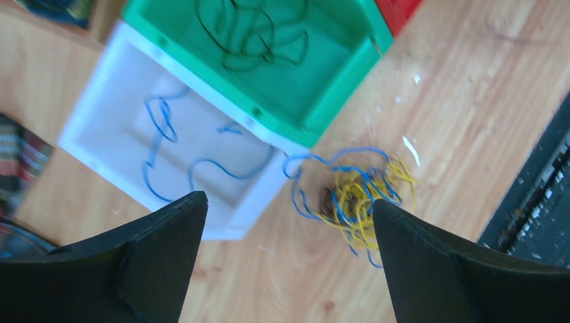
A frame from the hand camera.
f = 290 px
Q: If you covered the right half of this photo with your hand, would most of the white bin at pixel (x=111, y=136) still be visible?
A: yes
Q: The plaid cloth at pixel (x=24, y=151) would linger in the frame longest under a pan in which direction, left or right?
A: left
